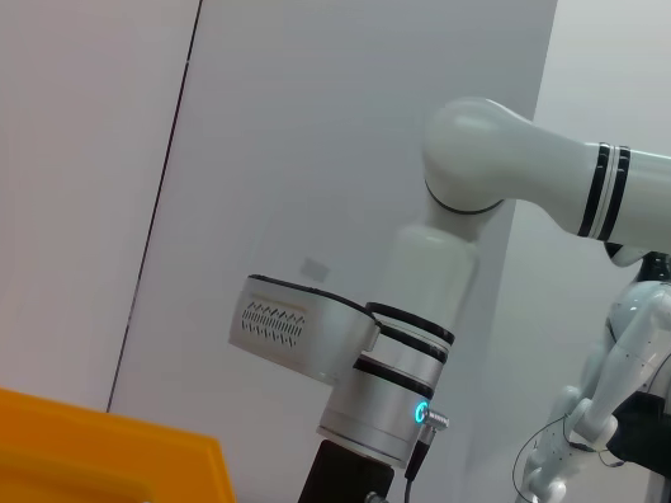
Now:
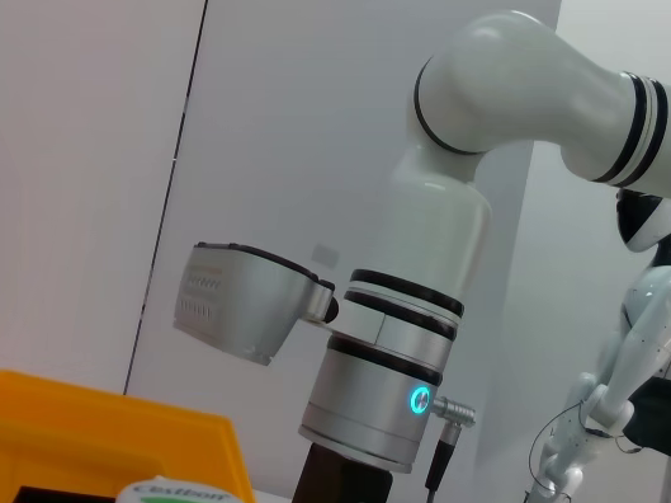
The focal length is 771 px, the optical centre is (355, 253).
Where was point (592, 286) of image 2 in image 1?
[577, 299]
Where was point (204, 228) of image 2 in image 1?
[196, 236]
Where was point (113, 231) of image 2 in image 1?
[100, 244]
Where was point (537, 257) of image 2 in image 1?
[522, 269]
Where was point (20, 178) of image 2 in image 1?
[8, 191]
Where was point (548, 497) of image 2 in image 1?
out of view
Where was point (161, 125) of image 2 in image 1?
[151, 136]
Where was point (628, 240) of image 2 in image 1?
[613, 256]
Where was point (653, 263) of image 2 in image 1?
[638, 278]
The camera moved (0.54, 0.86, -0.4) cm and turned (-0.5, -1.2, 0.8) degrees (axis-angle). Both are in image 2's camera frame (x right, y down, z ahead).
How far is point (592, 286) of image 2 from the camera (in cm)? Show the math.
Same point in image 1: (577, 299)
Lens distortion: small
Without the rotation = (577, 299) rotated by (0.5, 1.2, -0.8) degrees = (595, 289)
Shift in x = 595 − 592 = 3 px, too small to triangulate
Depth ≈ 225.9 cm
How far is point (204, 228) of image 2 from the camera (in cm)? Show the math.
Same point in image 1: (196, 236)
Lens distortion: small
Without the rotation = (196, 236) rotated by (0.5, 1.2, -0.8) degrees = (212, 231)
Shift in x = 212 − 204 = 8 px, too small to triangulate
Depth ≈ 86.4 cm
